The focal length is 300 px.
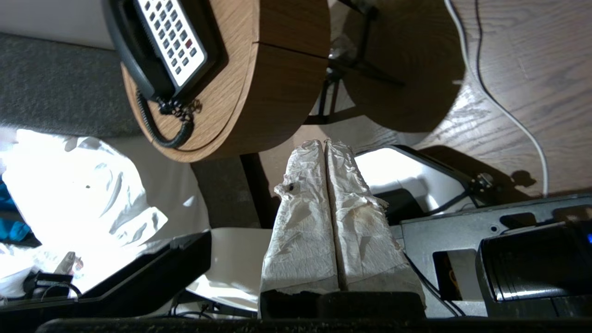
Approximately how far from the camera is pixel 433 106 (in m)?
0.81

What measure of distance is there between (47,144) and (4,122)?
3.37 inches

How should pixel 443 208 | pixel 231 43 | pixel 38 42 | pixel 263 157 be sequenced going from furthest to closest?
pixel 263 157 > pixel 38 42 > pixel 443 208 > pixel 231 43

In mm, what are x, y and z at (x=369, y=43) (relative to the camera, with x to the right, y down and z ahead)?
(215, -374, 888)

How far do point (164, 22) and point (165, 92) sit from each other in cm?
9.4

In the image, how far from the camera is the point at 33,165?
0.74m

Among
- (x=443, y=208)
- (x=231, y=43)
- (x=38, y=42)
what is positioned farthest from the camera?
(x=38, y=42)

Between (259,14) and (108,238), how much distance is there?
2.368 feet

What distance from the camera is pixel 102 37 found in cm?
82.1

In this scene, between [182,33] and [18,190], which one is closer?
[182,33]

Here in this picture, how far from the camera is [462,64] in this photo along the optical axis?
74.5 cm

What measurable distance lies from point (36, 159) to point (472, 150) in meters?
1.10

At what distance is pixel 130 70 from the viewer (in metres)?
0.43

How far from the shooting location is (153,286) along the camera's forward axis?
0.28 meters

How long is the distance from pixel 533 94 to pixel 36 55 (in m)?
1.19

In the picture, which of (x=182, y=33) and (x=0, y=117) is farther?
(x=0, y=117)

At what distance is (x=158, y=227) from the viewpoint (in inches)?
31.72

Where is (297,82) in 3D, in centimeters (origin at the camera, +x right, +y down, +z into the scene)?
(0.0, -12.6, 43.6)

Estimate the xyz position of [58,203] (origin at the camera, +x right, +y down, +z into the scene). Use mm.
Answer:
(-653, 94, 802)

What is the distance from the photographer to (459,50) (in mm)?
743

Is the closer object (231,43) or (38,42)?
(231,43)

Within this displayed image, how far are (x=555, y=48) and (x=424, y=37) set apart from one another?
0.28m

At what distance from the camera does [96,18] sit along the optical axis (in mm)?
746
